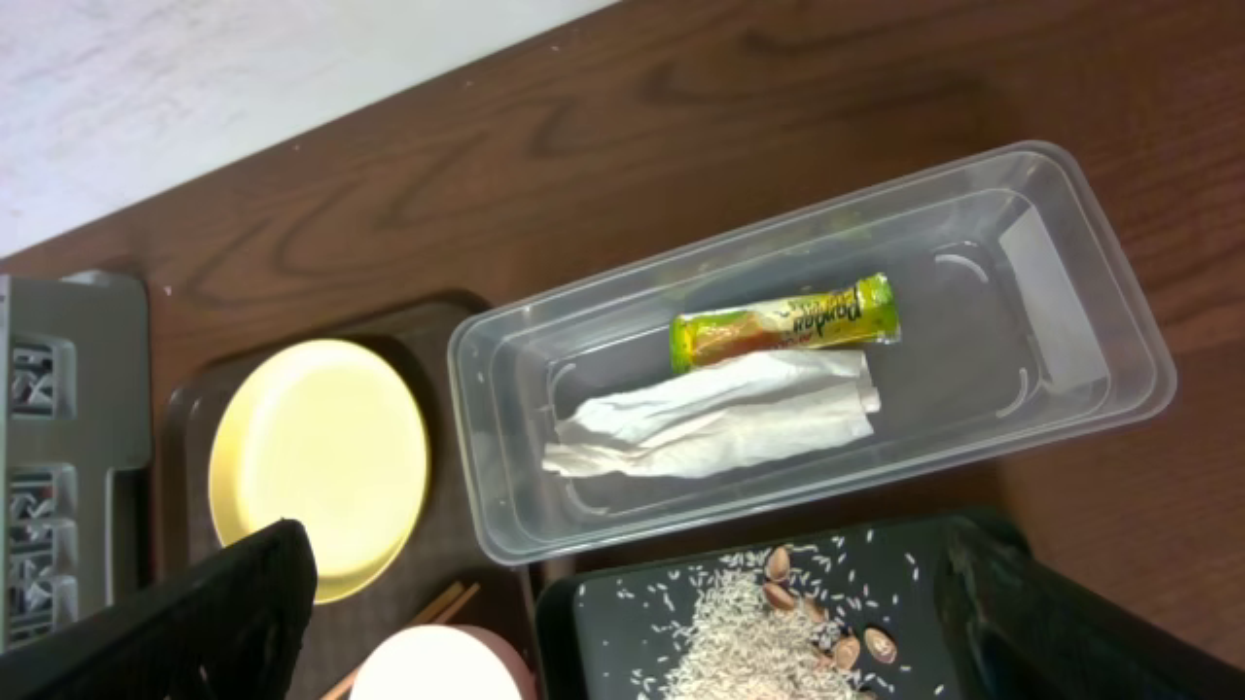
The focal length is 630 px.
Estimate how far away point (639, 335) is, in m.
0.415
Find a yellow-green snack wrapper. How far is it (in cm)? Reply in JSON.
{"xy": [841, 317], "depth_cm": 36.3}
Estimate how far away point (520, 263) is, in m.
0.455
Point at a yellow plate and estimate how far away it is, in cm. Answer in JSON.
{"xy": [321, 440], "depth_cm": 47.2}
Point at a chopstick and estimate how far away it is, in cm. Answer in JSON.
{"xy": [448, 603], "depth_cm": 42.0}
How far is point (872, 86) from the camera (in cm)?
40.7
